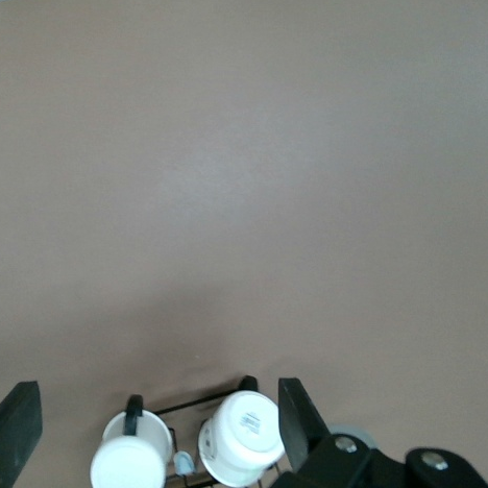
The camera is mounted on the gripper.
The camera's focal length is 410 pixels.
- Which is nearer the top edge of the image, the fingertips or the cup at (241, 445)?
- The fingertips.
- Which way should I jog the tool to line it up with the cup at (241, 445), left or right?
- Right.
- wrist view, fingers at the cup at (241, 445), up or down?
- Down.
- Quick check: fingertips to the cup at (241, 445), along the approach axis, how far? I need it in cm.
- 27.4 centimeters.
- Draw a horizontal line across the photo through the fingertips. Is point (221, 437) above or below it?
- Below.
